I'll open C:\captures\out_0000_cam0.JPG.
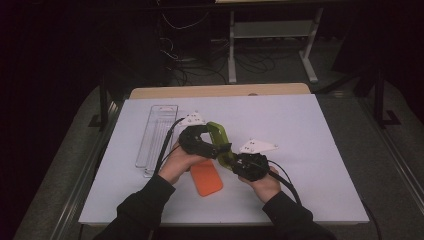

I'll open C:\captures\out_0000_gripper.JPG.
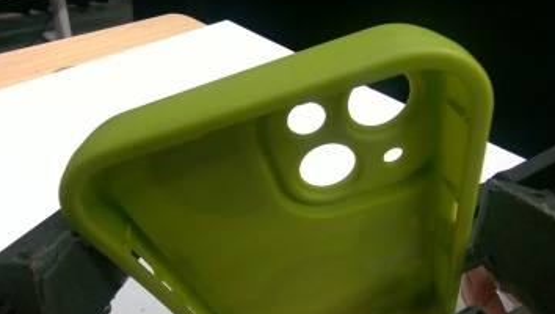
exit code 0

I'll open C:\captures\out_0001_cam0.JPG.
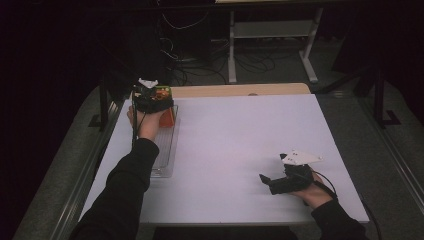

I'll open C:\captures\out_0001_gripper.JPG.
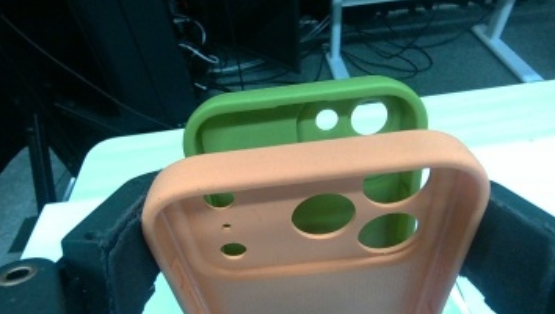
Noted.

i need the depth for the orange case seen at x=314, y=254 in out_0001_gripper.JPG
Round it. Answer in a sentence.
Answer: The orange case seen at x=314, y=254 in out_0001_gripper.JPG is at a depth of 0.09 m.
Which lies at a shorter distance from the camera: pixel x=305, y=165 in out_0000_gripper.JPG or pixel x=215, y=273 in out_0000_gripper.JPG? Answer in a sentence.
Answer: Between pixel x=305, y=165 in out_0000_gripper.JPG and pixel x=215, y=273 in out_0000_gripper.JPG, the one closer to the camera is pixel x=215, y=273 in out_0000_gripper.JPG.
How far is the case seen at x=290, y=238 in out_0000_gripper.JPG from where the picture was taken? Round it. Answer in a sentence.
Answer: The camera sees the case seen at x=290, y=238 in out_0000_gripper.JPG at a depth of 0.09 m.
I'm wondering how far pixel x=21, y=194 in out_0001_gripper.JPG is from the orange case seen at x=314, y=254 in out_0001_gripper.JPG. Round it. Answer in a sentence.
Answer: A straight line from the orange case seen at x=314, y=254 in out_0001_gripper.JPG to pixel x=21, y=194 in out_0001_gripper.JPG would be 1.54 m long.
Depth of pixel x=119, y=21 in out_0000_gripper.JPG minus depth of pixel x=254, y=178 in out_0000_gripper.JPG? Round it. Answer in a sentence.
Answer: Behind pixel x=254, y=178 in out_0000_gripper.JPG, at a greater camera distance, sits pixel x=119, y=21 in out_0000_gripper.JPG, by 1.94 m.
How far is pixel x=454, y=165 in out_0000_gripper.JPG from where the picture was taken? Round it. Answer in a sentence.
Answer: The camera is separated from pixel x=454, y=165 in out_0000_gripper.JPG by 0.07 m.
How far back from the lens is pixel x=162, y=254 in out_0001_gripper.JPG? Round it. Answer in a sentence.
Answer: Pixel x=162, y=254 in out_0001_gripper.JPG is at a depth of 0.08 m.
